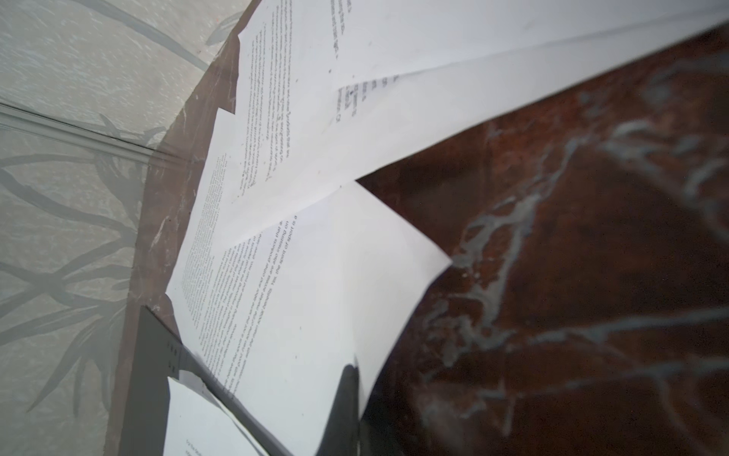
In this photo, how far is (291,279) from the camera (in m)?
0.140

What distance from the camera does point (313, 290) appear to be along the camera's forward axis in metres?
0.126

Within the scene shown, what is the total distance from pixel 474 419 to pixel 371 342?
40 millimetres

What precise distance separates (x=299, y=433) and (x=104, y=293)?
0.701 meters

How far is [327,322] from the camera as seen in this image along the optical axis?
0.383 feet

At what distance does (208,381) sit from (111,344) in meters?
0.591

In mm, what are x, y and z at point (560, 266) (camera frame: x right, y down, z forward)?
(51, 9, 64)

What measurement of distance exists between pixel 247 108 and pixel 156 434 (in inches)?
12.67

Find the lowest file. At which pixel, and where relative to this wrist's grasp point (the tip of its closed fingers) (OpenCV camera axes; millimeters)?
(316, 295), offset (-18, -21, 30)

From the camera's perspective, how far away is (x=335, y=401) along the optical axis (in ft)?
0.244

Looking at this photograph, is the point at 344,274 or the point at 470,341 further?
the point at 344,274

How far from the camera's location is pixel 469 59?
0.086m

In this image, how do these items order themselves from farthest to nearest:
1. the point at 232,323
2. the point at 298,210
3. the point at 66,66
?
1. the point at 66,66
2. the point at 232,323
3. the point at 298,210

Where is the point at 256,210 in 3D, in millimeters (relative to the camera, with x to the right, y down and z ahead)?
(-68, -13, 178)

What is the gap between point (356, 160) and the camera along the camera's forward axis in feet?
0.387

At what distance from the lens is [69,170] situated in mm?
548

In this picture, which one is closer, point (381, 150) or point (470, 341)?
point (470, 341)

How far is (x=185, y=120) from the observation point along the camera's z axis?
0.374m
